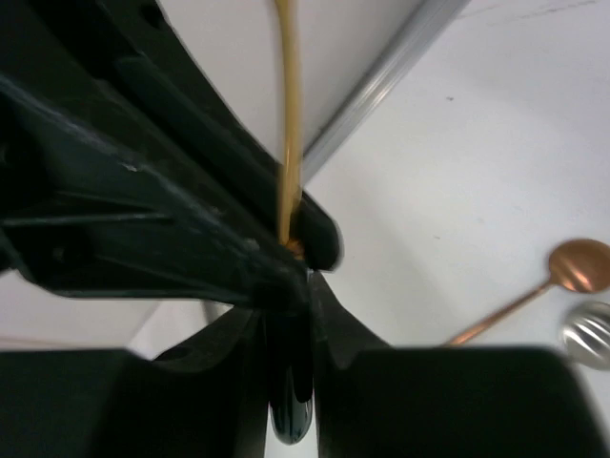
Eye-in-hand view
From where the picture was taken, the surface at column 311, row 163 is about 632 mm away.
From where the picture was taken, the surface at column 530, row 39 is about 413 mm away.
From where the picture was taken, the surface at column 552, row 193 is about 347 mm away.
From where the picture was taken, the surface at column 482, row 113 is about 423 mm away.
